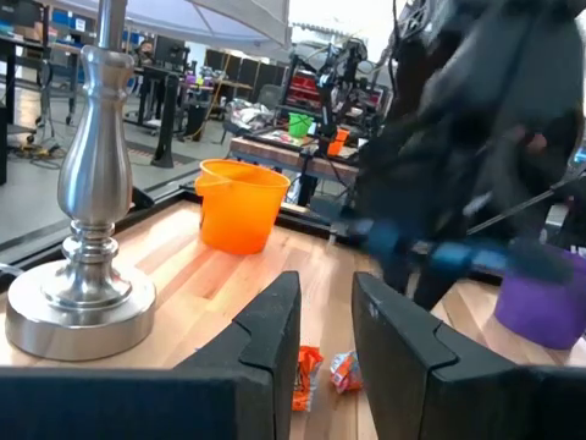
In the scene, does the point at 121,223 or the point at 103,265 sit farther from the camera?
the point at 121,223

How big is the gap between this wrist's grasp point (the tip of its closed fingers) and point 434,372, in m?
0.052

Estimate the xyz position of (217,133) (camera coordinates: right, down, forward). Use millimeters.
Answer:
(-1159, -1328, 6119)

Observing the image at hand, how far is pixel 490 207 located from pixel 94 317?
0.327 meters

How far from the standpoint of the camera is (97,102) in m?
0.319

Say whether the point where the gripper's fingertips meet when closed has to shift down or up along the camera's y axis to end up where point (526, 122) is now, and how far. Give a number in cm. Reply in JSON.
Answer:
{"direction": "up", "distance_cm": 7.5}

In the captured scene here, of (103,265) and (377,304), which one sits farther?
(103,265)

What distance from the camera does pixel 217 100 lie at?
5747mm

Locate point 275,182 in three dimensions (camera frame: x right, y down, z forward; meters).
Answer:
(-0.031, -0.065, 0.692)

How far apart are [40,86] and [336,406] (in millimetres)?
5341

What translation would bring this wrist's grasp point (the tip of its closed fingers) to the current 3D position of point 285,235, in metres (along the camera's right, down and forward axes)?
(-0.026, 0.010, 0.662)

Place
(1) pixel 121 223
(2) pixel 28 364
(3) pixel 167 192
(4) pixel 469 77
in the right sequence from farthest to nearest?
1. (3) pixel 167 192
2. (1) pixel 121 223
3. (2) pixel 28 364
4. (4) pixel 469 77

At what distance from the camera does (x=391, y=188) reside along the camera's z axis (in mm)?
260

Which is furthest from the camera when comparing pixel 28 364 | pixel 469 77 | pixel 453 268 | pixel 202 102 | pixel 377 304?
pixel 202 102

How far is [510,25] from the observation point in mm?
205

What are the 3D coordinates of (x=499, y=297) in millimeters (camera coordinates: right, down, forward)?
(328, 123, 623)

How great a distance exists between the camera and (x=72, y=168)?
0.327m

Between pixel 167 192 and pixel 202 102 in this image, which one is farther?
pixel 202 102

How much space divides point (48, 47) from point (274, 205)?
3988 mm

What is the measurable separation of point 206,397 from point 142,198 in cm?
68.6

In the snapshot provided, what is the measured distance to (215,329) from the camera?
425 millimetres

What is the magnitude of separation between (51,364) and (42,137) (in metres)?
4.632

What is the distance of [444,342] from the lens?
0.067m

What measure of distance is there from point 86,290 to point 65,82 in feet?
20.034

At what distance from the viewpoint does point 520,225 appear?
0.249m

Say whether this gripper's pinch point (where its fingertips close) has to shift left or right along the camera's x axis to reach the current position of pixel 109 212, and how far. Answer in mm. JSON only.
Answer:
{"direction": "left", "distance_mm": 171}

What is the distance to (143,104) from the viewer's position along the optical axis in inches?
219.39
